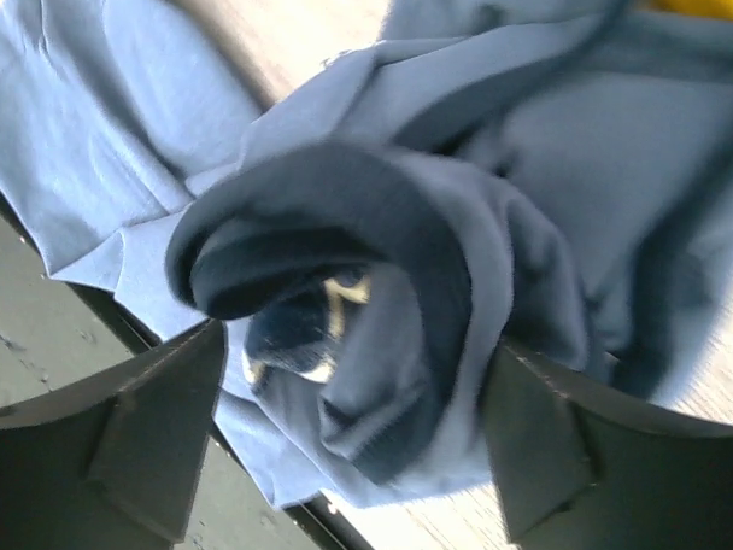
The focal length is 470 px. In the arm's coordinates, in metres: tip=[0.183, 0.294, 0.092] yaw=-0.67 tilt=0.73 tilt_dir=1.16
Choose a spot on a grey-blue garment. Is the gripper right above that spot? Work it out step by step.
Grey-blue garment: at (104, 104)
Spot straight below the gripper: (353, 323)
Gap right in the picture ≈ -0.144 m
Gap up in the picture ≈ 0.088 m
Picture right, in the arm's axes = (cos(yaw), sin(yaw)) = (cos(-0.67), sin(-0.67)) = (0.784, -0.621)
Picture up, in the arm's axes = (-sin(yaw), cos(yaw)) = (0.621, 0.784)
Move = gap right × picture right + gap up × picture up = -0.144 × (0.784, -0.621) + 0.088 × (0.621, 0.784) = (-0.058, 0.158) m
Goal = tip + move = (0.183, 0.294) + (-0.058, 0.158) = (0.125, 0.452) m
Length of the move = √((-0.058)² + 0.158²) = 0.168 m
Lined up (within 0.02 m)? 0.168 ≥ 0.02, so no
